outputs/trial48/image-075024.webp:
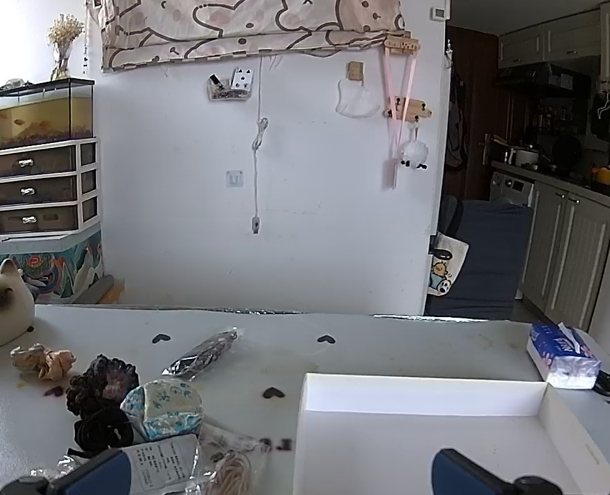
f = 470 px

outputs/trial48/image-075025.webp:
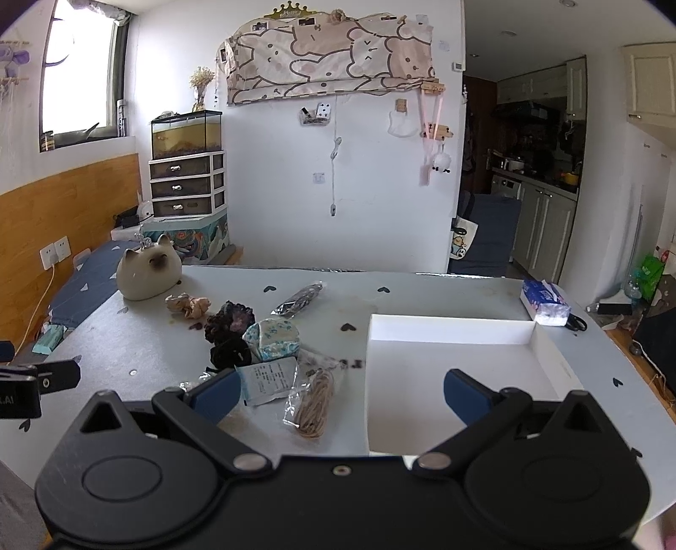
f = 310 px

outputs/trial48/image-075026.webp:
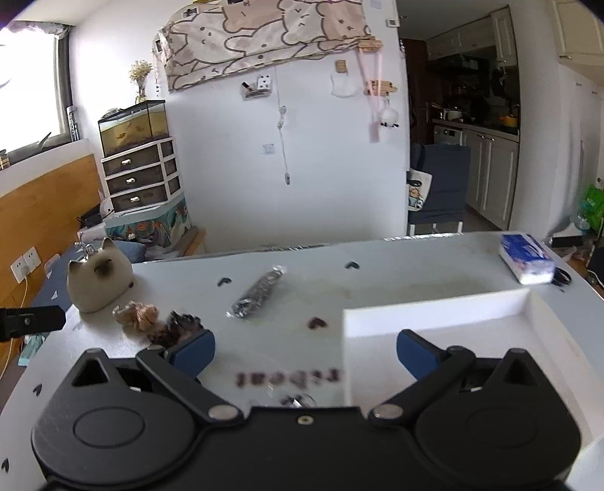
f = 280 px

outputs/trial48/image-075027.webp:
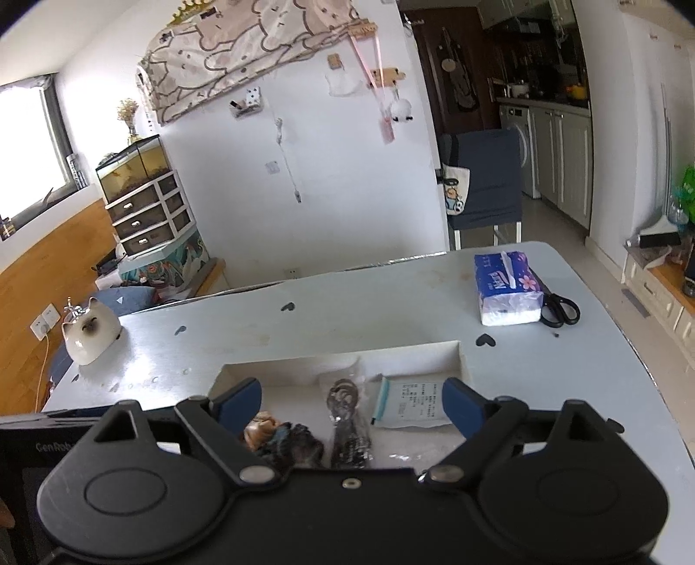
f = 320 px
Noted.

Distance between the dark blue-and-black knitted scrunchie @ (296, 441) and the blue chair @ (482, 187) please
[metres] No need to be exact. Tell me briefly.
Close to 1.4 m.
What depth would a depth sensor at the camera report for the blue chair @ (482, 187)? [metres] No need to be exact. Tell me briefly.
It's 1.3 m away.
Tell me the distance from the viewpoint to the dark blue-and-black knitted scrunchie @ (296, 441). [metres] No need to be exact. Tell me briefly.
Depth: 0.3 m.
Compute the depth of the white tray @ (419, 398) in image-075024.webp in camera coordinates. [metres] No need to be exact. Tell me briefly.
I'd estimate 0.5 m.
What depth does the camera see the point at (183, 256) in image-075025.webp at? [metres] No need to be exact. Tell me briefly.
It's roughly 1.2 m from the lens.
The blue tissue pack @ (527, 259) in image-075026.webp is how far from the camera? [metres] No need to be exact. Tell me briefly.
Depth: 0.4 m.
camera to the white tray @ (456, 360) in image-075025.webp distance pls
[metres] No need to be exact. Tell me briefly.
Depth: 0.5 m.
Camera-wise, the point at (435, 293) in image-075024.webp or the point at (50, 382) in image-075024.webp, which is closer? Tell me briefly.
The closer one is the point at (50, 382) in image-075024.webp.
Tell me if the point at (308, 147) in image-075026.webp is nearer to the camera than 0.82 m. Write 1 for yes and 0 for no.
0
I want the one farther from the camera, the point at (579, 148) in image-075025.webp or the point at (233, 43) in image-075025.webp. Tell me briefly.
I'd go with the point at (579, 148) in image-075025.webp.
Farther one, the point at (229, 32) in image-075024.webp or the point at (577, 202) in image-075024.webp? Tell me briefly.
the point at (577, 202) in image-075024.webp
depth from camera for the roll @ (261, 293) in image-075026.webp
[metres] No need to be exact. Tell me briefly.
The roll @ (261, 293) in image-075026.webp sits about 0.5 m away.
